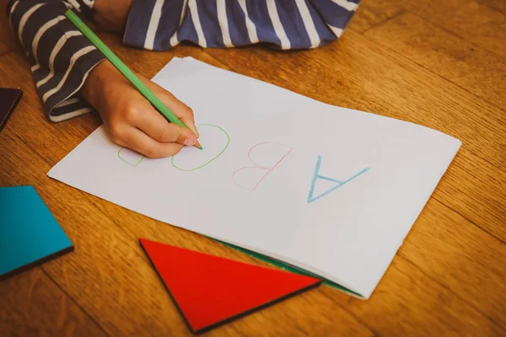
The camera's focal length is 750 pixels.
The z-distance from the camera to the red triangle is 20 in.
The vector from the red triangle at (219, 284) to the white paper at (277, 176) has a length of 4 in.
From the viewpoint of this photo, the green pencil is 23 in away.
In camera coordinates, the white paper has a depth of 23 in.
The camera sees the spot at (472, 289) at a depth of 21 in.
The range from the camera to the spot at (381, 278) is 21 in.
